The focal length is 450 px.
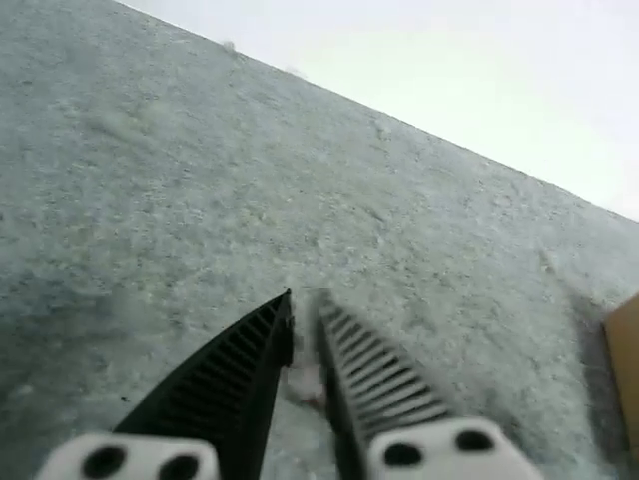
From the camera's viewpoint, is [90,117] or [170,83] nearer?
[90,117]

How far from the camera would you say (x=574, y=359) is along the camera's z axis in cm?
30.9

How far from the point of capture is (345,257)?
27.8 centimetres

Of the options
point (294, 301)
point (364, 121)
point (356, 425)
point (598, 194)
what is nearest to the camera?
point (356, 425)

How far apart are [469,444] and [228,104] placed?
0.989 feet

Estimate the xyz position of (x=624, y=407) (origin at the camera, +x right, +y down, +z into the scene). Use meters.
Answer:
(0.198, 0.107, 0.291)

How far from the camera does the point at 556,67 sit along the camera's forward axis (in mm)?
410

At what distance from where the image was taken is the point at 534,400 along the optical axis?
0.879ft

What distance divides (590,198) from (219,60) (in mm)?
425

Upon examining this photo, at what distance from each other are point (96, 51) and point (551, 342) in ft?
1.207

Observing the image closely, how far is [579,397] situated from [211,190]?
0.867ft

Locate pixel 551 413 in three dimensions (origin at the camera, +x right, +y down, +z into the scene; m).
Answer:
(0.138, 0.102, 0.267)

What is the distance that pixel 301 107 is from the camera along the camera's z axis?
37.0 centimetres

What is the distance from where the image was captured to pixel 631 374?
0.300 m

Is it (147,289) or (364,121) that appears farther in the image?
(364,121)

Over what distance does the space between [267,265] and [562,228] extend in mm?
321

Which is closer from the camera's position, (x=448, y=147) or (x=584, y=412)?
(x=584, y=412)

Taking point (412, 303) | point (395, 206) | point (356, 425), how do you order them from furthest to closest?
point (395, 206) > point (412, 303) > point (356, 425)

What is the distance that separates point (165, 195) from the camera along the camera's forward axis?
0.248 metres

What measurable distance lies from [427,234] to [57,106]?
25.2cm

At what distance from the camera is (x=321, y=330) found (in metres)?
0.116

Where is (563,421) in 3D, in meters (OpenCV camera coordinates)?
(0.145, 0.106, 0.267)

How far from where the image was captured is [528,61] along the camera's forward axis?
0.407m
